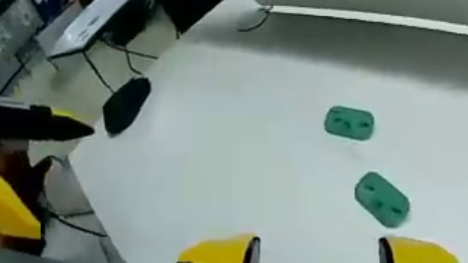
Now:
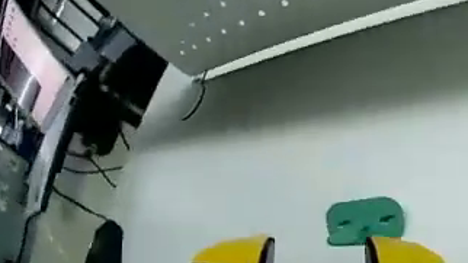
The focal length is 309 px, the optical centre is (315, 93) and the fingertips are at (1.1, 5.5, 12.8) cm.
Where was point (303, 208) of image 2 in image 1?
[311, 108]
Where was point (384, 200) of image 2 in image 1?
[366, 113]
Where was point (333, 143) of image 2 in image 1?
[348, 78]
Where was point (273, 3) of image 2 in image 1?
out of view
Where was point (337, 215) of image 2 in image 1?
[334, 114]
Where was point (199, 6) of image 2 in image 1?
out of view
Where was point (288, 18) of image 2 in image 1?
out of view
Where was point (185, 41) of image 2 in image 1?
out of view
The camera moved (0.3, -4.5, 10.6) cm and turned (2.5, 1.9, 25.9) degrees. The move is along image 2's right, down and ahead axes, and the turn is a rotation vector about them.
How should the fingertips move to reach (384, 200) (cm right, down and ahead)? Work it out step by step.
Same point in image 1: (366, 113)
Lens distortion: small
Corrected for the turn = (366, 113) rotated by (-2.5, -1.9, -25.9) degrees = (363, 104)
Shift in y = 104 - 200 = -96 px
Pixels from centre = 104 - 93 = 11 px
Depth = (focal length * move down - pixels from centre * move ahead) / shift = (309 * (-4.5) - 11 * 10.6) / (-96) = (-1390.5 - 116.6) / (-96) = -1507.1 / (-96) = 15.7 cm
Right of the camera ~ 3.8 cm
Down from the camera ~ 5.8 cm
From the fingertips = (right, down, depth) - fingertips = (3.8, 5.8, 15.7) - (1.1, 5.5, 12.8) = (2.7, 0.3, 2.9) cm
Between the fingers? no
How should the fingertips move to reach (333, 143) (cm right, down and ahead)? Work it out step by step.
Same point in image 1: (348, 78)
Lens distortion: small
Corrected for the turn = (348, 78) rotated by (-2.5, -1.9, -25.9) degrees = (331, 80)
Shift in y = 80 - 143 = -63 px
Pixels from centre = 80 - 93 = -13 px
Depth = (focal length * move down - pixels from centre * move ahead) / shift = (309 * (-4.5) - (-13) * 10.6) / (-63) = (-1390.5 - (-137.8)) / (-63) = -1252.7 / (-63) = 19.9 cm
Right of the camera = (x - centre x) * depth / focal length = (333 - 315) * 19.9 / 309 = 1.2 cm
Down from the camera = (y - centre y) * depth / focal length = (143 - 93) * 19.9 / 309 = 3.2 cm
From the fingertips = (right, down, depth) - fingertips = (1.2, 3.2, 19.9) - (1.1, 5.5, 12.8) = (0.1, -2.3, 7.1) cm
Between the fingers? no
